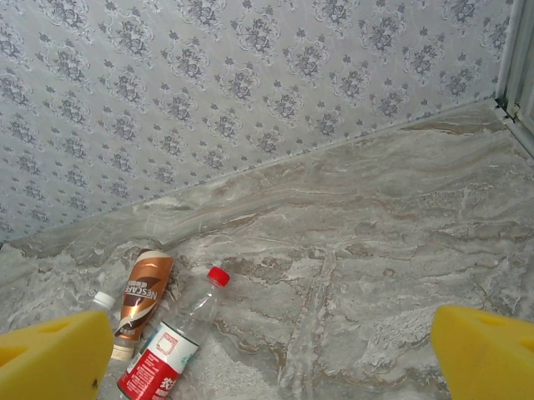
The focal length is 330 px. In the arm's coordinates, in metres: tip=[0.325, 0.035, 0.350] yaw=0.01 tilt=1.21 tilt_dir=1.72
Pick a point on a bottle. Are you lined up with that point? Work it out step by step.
Bottle: pixel (148, 378)
Going straight down, the gripper lands: below the picture
Error right in the picture: about -0.262 m
Error up in the picture: about 0.072 m
Picture right, in the arm's axes = (cos(yaw), sin(yaw)) = (cos(0.01), sin(0.01)) = (1.000, 0.010)
Picture up, in the arm's axes = (-sin(yaw), cos(yaw)) = (-0.010, 1.000)
Move = error right * picture right + error up * picture up = -0.262 * (1.000, 0.010) + 0.072 * (-0.010, 1.000) = (-0.263, 0.069) m
Target = tip + move = (0.325, 0.035) + (-0.263, 0.069) = (0.062, 0.104) m
Distance to move = sqrt((-0.263)^2 + 0.069^2) = 0.272 m
Lined up (within 0.02 m)? 0.272 >= 0.02, so no
